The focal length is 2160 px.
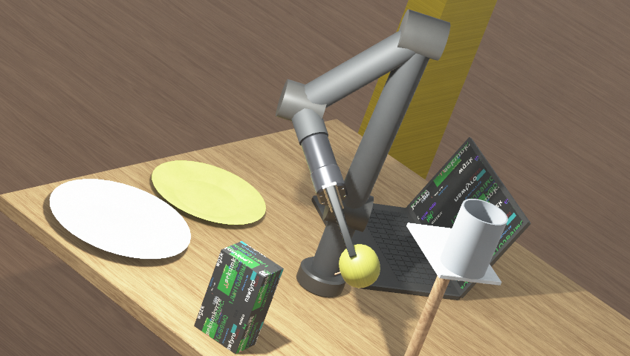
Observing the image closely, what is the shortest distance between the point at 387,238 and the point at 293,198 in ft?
0.671

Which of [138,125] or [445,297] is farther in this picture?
[138,125]

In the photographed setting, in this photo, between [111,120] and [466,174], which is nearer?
[466,174]

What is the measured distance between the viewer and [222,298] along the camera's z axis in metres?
3.648

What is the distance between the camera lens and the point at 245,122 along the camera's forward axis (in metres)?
6.124

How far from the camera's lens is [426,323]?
141.77 inches

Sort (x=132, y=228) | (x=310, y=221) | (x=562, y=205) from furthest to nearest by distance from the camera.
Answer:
(x=562, y=205)
(x=310, y=221)
(x=132, y=228)

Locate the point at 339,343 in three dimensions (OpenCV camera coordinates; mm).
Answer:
(43, 292, 3804)

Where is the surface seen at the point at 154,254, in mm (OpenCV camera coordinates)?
(-284, 136, 3834)

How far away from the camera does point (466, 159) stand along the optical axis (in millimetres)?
4261

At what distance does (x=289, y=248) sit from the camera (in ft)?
13.287

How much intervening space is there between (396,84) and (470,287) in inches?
21.90

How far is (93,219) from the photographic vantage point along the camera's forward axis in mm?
3894

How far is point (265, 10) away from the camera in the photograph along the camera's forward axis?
689.6cm

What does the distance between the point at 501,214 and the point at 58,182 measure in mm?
916

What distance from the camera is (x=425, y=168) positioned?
208.44 inches

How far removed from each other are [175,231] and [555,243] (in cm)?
235.1
